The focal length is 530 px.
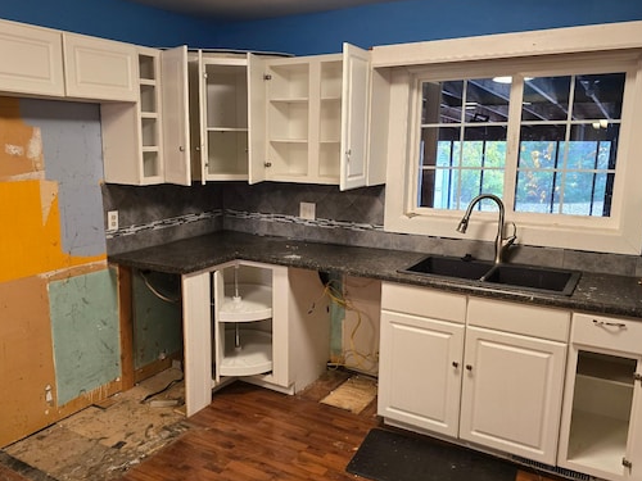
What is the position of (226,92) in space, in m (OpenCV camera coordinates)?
(-0.62, -0.97, 3.40)

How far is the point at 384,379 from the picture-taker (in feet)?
9.07

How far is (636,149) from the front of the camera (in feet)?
8.56

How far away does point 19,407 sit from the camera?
258 cm

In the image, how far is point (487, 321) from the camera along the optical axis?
8.03 ft

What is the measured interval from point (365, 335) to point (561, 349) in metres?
1.36

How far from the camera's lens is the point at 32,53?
2.22 m

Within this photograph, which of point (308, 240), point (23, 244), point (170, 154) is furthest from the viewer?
point (308, 240)

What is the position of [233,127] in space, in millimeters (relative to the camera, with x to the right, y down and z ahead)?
(-592, -758, 3489)

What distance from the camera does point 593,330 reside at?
2263 millimetres

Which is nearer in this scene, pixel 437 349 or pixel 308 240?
pixel 437 349

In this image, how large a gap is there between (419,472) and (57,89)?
2.44 m

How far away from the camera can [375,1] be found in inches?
121

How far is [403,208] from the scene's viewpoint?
3.20 metres

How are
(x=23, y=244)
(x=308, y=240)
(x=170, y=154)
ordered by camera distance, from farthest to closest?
(x=308, y=240) > (x=170, y=154) > (x=23, y=244)

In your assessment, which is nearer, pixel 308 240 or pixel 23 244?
pixel 23 244

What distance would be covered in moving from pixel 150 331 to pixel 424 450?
1809 millimetres

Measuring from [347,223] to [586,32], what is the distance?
1608 millimetres

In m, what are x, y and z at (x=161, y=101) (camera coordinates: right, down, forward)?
(-0.91, -0.79, 2.92)

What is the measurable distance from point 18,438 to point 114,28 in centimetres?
228

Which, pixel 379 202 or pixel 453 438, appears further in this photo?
pixel 379 202

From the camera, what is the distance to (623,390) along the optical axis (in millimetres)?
2665

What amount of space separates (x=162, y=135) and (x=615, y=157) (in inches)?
94.7
